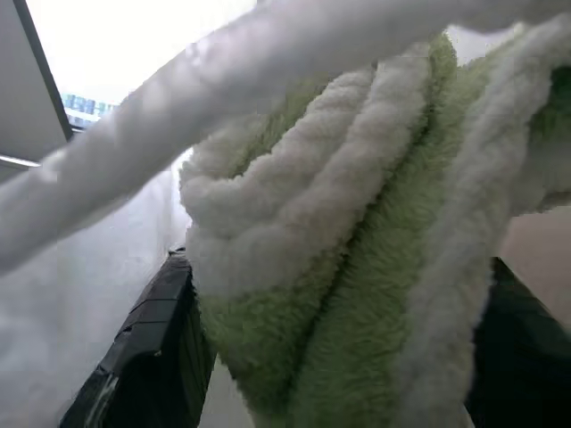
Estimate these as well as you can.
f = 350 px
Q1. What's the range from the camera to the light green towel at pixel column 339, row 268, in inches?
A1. 2.4 inches

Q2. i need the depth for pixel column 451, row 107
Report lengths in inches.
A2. 2.5 inches

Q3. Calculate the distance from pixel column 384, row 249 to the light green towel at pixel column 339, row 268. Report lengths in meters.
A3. 0.008 meters

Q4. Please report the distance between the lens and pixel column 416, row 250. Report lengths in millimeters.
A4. 57 millimeters

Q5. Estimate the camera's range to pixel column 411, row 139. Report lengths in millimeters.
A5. 63 millimeters

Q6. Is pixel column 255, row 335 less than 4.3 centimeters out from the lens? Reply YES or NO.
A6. NO

